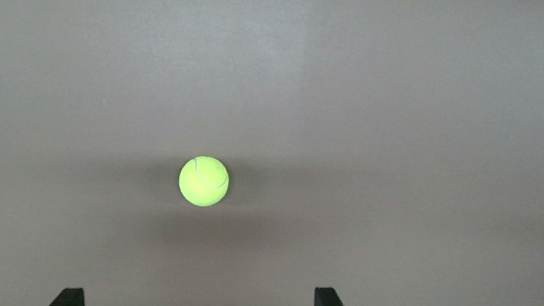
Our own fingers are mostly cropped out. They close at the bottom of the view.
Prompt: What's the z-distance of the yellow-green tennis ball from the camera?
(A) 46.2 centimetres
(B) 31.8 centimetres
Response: A

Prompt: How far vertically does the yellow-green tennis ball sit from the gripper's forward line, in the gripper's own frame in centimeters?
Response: 0.5 centimetres up

